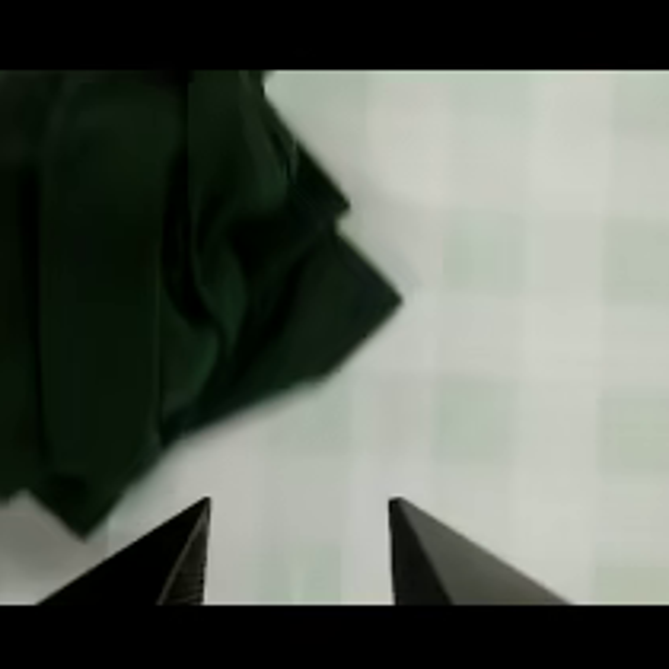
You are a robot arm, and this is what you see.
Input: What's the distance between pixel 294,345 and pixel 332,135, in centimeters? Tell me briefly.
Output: The estimated distance from pixel 332,135 to pixel 294,345 is 10.1 centimeters.
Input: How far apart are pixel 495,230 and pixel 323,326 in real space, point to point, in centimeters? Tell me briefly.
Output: distance from pixel 495,230 to pixel 323,326 is roughly 9.5 centimeters
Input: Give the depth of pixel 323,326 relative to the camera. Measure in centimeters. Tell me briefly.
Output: Relative to the camera, pixel 323,326 sits at a depth of 33.5 centimeters.
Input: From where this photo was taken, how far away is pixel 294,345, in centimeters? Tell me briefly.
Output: Along the camera's viewing axis, pixel 294,345 is 33.2 centimeters out.
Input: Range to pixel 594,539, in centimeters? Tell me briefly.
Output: The camera sees pixel 594,539 at a depth of 34.7 centimeters.
